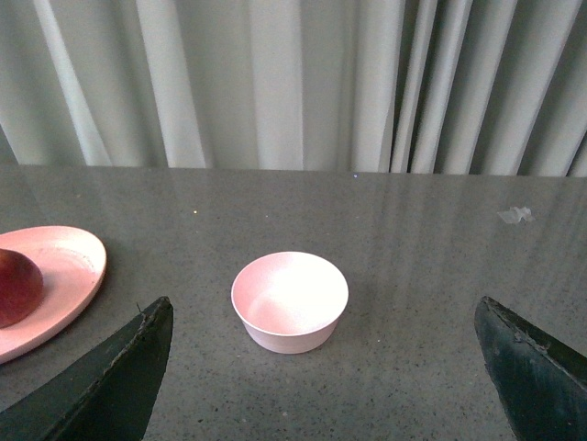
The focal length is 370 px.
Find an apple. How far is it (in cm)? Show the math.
Pixel: (18, 288)
Opposite edges: (22, 254), (22, 320)
Span in the image = 320 − 254 = 66 px
Physical span ≈ 7.2 cm
Depth = focal length × physical span / span in the image = 370 × 7.2 / 66 = 40.4 cm
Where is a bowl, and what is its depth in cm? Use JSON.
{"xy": [291, 301], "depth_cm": 43.2}
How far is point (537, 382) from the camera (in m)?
0.077
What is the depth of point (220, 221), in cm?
58.2
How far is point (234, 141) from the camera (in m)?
0.736
